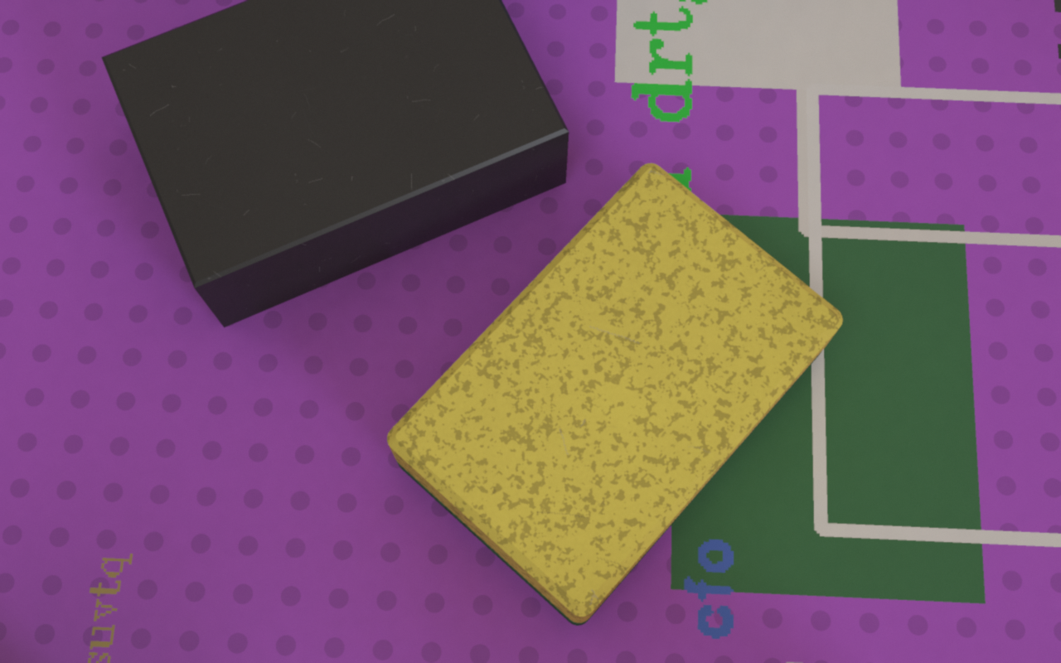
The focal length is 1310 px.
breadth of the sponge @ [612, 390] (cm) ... 5.6
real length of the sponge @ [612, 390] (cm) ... 8.7
